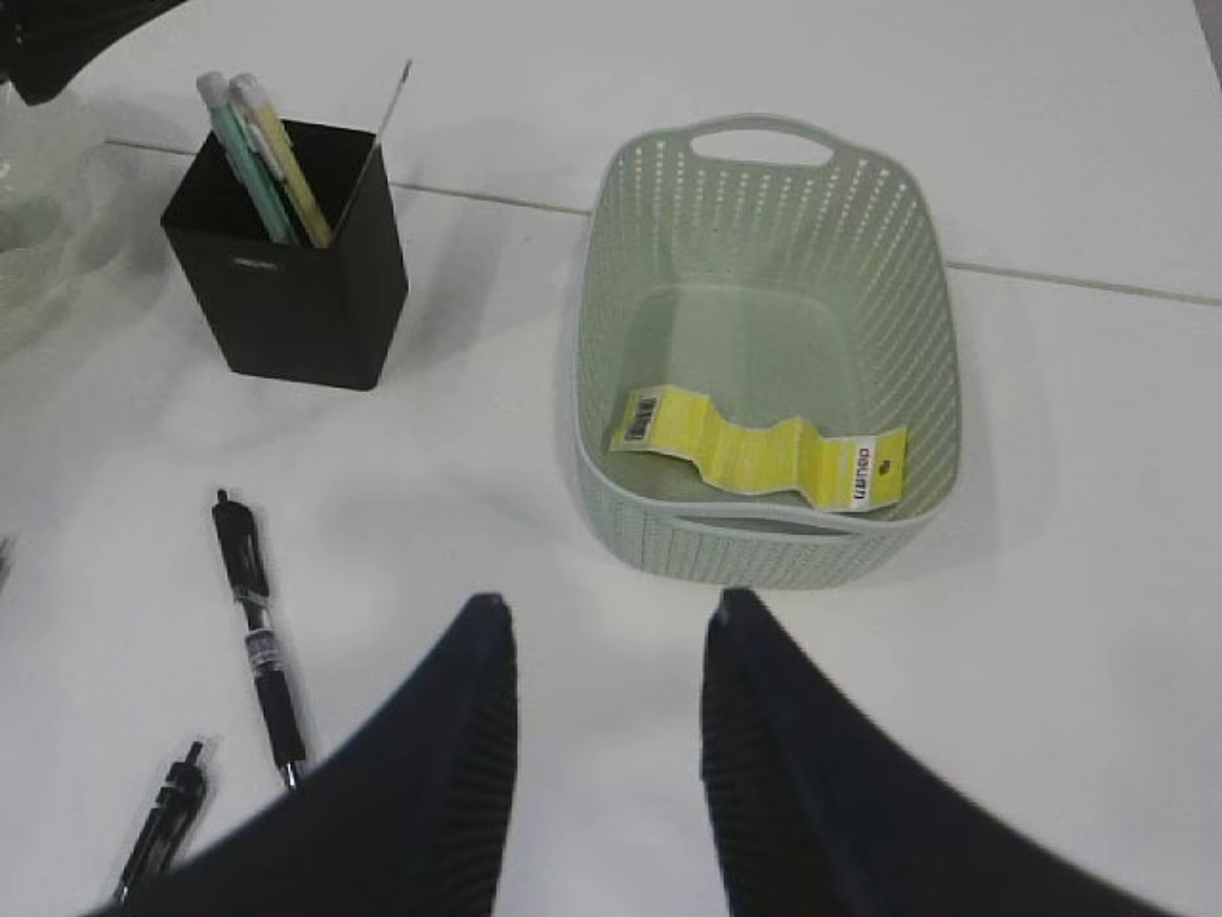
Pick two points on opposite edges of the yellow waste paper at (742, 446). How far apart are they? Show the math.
Real span ≈ 12.9 cm
Edge pixels: (622, 425), (902, 476)
Apparent span = √((902 - 622)² + (476 - 425)²) = 285 px
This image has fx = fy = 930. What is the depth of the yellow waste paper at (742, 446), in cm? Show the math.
Depth = focal length · real span / apparent span = 930 · 12.9 / 285 = 42.1 cm
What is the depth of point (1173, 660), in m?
0.403
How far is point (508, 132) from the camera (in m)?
0.578
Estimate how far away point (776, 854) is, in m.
0.082
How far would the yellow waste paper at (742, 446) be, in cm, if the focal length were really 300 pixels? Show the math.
Depth = focal length · real span / apparent span = 300 · 12.9 / 285 = 13.6 cm
